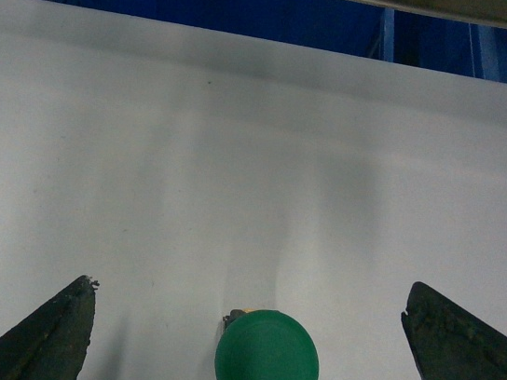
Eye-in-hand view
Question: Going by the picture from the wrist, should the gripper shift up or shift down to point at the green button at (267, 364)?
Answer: Down.

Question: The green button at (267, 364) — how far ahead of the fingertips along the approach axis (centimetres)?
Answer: 1.2 centimeters.

